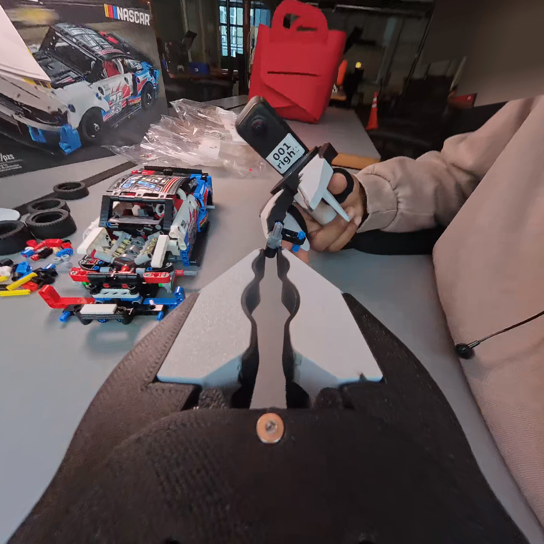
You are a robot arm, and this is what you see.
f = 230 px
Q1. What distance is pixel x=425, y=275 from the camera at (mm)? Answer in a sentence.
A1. The camera is separated from pixel x=425, y=275 by 303 millimeters.

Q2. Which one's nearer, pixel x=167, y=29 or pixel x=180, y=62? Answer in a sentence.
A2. Comparing pixel x=167, y=29 and pixel x=180, y=62, the smaller distance from the camera belongs to pixel x=180, y=62.

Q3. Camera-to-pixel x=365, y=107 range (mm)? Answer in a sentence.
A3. The distance between the lens and pixel x=365, y=107 is 4561 millimeters.

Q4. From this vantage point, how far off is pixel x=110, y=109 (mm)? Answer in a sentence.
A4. Pixel x=110, y=109 sits 484 millimeters from the camera.

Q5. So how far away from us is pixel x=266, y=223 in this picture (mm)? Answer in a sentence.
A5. From where the picture was taken, pixel x=266, y=223 is about 182 millimeters away.

